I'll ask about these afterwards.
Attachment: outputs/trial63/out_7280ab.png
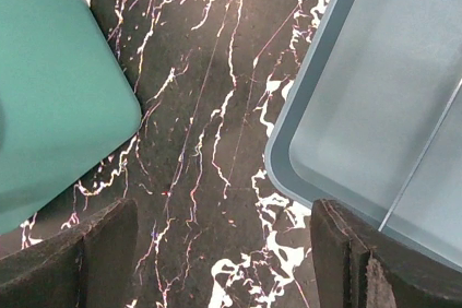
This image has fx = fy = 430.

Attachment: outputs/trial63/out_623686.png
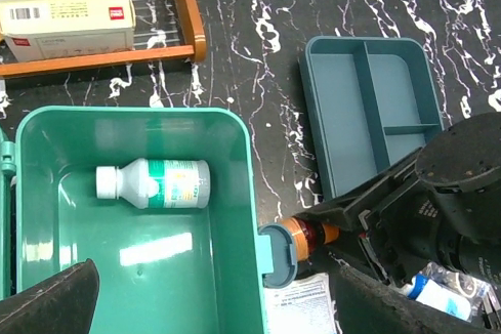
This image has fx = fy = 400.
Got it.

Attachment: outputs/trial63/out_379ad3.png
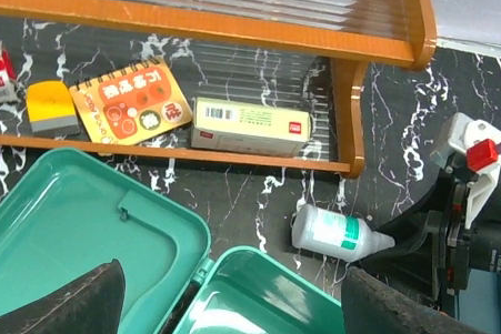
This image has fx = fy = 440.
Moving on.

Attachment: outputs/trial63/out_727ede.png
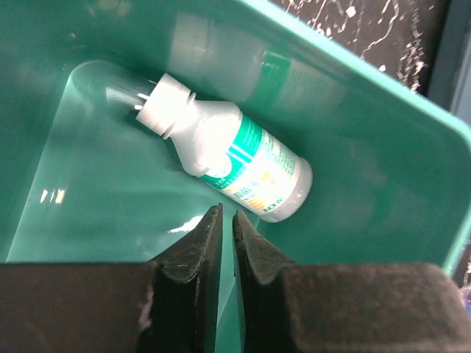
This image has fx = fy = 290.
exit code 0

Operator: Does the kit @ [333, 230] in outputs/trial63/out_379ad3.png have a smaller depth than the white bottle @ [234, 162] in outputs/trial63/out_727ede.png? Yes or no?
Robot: no
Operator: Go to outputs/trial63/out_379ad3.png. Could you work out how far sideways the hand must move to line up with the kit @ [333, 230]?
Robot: right 0.095 m
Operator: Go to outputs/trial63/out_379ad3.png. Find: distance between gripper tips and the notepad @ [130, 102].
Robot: roughly 0.347 m
